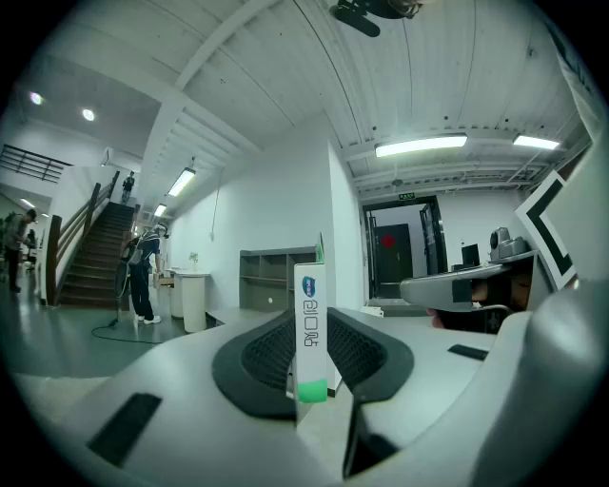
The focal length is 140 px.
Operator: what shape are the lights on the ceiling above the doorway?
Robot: long thin rectangles
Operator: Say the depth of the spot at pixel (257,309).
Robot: 1.26 m
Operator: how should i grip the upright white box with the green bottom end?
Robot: hold it gently by its sides so the box doesn't get crushed.
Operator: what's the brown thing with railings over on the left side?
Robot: it's a staircase leading up to a higher level.
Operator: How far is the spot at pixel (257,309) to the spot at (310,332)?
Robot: 1.38 m
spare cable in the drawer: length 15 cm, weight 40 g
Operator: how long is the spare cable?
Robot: 15 cm
